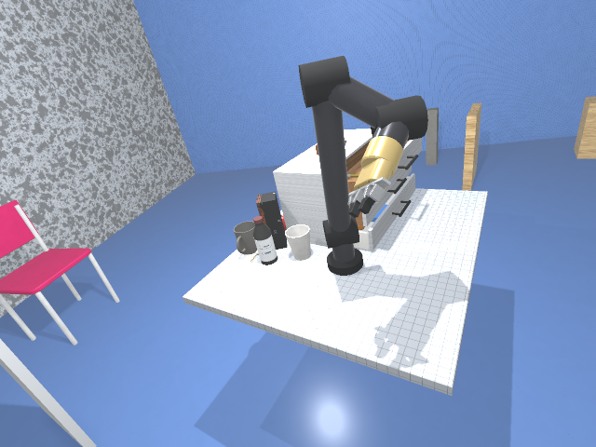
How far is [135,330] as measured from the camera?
205.1 cm

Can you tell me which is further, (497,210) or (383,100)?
(497,210)

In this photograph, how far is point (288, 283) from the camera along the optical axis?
987 millimetres

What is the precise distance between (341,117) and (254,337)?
1.445 metres

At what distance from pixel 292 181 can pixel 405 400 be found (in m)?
1.040

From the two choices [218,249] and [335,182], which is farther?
[218,249]

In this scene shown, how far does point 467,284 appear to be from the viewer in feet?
2.767

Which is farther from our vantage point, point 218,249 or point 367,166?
point 218,249

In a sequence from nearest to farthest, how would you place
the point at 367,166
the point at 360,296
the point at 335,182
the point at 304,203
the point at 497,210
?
the point at 367,166, the point at 335,182, the point at 360,296, the point at 304,203, the point at 497,210

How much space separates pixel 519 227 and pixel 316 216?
6.119ft

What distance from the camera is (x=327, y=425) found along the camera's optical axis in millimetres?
1320

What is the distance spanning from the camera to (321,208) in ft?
3.437

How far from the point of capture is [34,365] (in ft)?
6.379

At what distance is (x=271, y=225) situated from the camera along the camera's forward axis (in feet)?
3.678

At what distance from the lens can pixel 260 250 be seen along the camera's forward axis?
1.071m

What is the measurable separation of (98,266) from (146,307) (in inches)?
16.99

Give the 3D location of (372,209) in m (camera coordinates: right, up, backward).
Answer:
(0.239, 0.043, -1.023)

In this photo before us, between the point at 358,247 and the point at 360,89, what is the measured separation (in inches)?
21.76

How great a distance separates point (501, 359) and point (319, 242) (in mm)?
1025

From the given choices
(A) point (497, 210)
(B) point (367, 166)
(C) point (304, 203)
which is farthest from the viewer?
(A) point (497, 210)

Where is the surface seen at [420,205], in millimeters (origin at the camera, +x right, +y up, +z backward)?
(478, 71, -1253)

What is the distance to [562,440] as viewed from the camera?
1.126m

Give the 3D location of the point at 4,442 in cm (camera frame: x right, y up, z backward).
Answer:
(-140.0, -104.5, -152.9)
